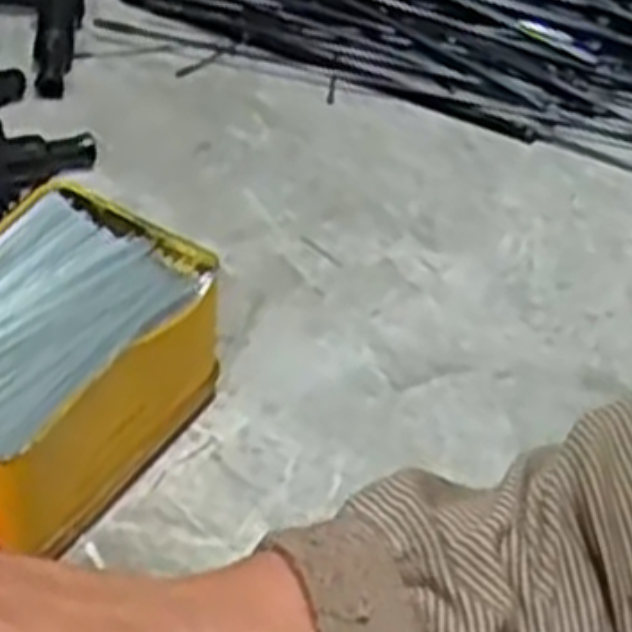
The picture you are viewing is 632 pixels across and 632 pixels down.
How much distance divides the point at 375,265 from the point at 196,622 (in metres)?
0.25

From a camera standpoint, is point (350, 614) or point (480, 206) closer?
point (350, 614)

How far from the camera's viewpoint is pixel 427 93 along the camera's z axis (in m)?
0.63

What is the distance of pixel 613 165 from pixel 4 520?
1.082ft

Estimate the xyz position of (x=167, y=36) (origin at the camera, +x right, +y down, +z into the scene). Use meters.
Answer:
(-0.074, -0.138, 0.647)

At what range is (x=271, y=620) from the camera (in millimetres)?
319

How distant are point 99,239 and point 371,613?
0.615 ft

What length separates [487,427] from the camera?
0.48 m

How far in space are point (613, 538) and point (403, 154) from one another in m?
0.28

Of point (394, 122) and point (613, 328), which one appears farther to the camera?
point (394, 122)

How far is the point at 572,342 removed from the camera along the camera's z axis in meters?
0.51

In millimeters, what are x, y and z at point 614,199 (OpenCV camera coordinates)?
(131, -51, 582)

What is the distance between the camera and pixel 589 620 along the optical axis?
1.085ft

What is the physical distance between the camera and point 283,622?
318mm

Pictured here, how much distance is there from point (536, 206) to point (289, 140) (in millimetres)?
114

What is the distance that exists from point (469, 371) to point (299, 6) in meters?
0.24

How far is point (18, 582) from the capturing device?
0.987ft

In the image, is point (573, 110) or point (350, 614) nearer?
point (350, 614)

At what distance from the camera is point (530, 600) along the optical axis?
1.071 ft

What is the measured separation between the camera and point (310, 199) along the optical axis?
1.839ft

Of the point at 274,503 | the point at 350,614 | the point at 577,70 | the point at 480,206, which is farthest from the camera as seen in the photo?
the point at 577,70

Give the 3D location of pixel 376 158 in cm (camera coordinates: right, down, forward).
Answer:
(2.7, -7.1, 58.9)

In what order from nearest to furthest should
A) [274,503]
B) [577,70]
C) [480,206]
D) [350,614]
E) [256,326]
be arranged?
[350,614]
[274,503]
[256,326]
[480,206]
[577,70]
